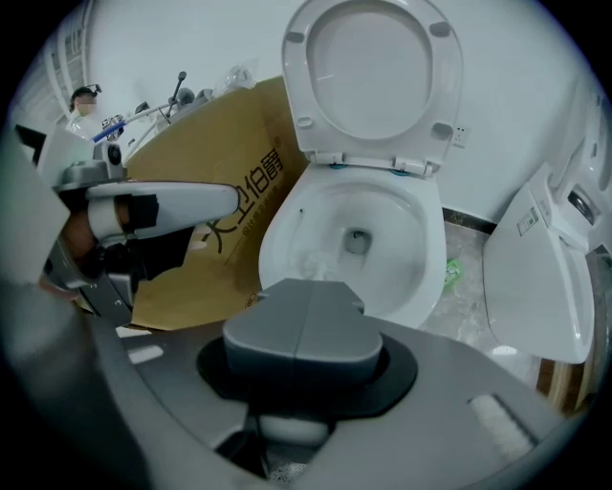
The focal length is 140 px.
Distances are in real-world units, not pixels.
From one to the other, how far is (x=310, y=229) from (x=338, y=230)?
0.11 m

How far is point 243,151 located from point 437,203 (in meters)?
0.47

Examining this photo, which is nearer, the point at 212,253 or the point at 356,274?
the point at 212,253

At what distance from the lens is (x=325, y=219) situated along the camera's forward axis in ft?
1.43

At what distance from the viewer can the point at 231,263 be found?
1.190 feet

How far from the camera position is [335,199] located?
42.5cm

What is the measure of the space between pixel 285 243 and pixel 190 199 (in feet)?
0.83

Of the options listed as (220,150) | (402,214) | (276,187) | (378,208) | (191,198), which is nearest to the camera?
(191,198)

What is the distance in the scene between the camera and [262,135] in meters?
0.34

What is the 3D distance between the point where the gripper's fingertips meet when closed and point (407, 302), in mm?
179

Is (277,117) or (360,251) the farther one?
(360,251)

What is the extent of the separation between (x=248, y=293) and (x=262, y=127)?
50.5cm

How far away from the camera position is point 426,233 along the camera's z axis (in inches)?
8.97

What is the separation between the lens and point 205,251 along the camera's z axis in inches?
11.28

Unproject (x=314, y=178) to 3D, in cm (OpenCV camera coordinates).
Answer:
(1.4, -17.4, 37.8)

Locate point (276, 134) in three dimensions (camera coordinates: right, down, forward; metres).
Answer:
(-0.101, -0.335, 0.385)

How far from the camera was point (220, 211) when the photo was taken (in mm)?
96

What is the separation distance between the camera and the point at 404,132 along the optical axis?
0.22 metres

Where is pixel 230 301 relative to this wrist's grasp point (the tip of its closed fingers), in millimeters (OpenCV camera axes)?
(-225, 127, 274)

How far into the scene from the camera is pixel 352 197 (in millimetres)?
412

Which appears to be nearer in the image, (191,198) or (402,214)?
(191,198)

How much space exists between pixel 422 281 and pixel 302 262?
0.27 meters

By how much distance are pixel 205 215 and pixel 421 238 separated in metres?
0.35

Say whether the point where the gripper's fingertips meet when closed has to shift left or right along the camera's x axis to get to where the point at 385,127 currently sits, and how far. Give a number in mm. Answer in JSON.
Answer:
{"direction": "right", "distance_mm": 172}

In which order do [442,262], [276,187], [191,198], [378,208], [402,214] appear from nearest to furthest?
[191,198] < [442,262] < [402,214] < [378,208] < [276,187]

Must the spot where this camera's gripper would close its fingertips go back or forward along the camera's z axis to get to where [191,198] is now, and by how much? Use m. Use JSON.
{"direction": "back", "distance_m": 0.030}

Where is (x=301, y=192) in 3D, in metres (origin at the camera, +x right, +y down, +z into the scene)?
(-0.019, -0.126, 0.361)
